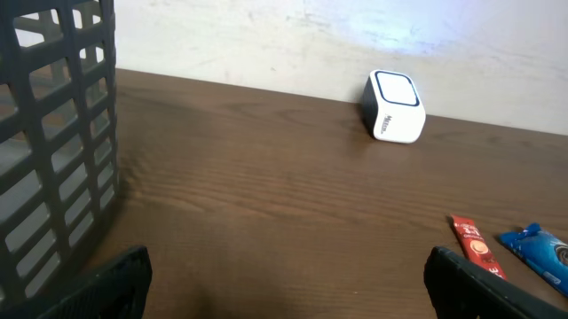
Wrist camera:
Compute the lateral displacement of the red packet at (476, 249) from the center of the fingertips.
It comes to 20.8 cm right.
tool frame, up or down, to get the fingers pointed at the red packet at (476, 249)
In the gripper's frame, pointing straight at the red packet at (476, 249) requires the gripper to move down.
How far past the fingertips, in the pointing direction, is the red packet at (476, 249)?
16.7 cm ahead.
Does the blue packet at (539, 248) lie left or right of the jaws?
right
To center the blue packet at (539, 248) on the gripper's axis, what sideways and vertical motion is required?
The gripper should go 27.7 cm right and 15.2 cm down.
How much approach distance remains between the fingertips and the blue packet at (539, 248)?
It's 16.8 cm.
